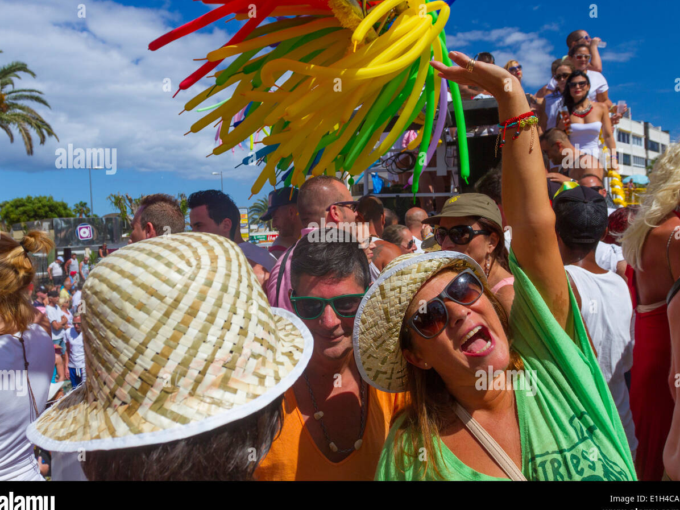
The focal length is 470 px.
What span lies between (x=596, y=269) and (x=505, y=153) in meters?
1.49

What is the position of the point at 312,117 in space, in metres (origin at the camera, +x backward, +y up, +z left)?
(-1.39, 0.41, 0.08)

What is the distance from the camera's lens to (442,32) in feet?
5.07

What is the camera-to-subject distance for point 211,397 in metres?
1.00

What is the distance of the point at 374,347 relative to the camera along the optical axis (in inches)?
59.7

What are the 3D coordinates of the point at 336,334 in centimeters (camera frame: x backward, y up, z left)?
(-178, -30, 1)

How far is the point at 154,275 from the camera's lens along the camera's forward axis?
1000 mm

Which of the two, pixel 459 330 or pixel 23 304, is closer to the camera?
pixel 459 330

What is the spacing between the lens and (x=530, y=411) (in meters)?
1.35

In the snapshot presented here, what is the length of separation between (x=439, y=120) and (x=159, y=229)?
88.1 inches

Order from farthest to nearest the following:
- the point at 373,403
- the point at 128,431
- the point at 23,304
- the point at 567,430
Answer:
the point at 23,304 → the point at 373,403 → the point at 567,430 → the point at 128,431

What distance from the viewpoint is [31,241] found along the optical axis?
2.28 m

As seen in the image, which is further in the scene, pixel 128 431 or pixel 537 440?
pixel 537 440

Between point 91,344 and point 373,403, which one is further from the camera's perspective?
point 373,403

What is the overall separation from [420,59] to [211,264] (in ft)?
3.10

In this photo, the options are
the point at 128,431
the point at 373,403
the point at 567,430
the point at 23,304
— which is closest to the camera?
the point at 128,431

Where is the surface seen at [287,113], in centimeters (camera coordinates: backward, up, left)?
(-132, 40, 15)

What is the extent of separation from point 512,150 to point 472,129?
4.21 meters

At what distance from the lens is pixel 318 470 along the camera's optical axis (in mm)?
1542

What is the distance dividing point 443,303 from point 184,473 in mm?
856

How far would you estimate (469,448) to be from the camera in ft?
4.44

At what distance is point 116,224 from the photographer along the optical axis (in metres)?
14.7

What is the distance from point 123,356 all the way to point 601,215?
2.37 meters
